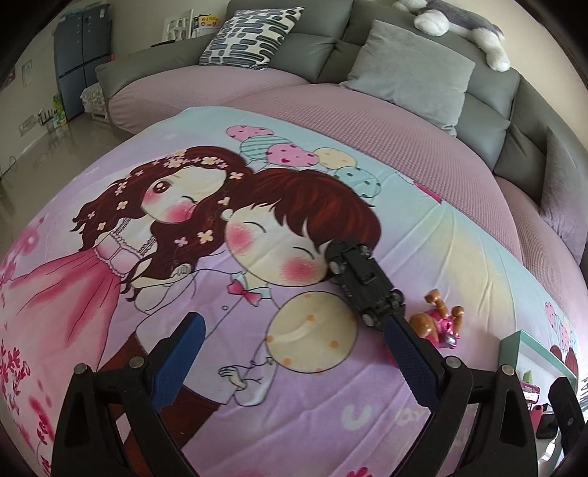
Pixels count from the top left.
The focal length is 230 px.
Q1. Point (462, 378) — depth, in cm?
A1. 5.3 centimeters

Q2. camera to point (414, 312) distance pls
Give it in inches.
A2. 6.5 inches

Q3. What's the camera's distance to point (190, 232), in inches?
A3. 7.0 inches

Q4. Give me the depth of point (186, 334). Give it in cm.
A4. 8.9 centimeters

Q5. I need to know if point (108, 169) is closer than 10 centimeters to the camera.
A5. Nope

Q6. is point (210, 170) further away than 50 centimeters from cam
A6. Nope

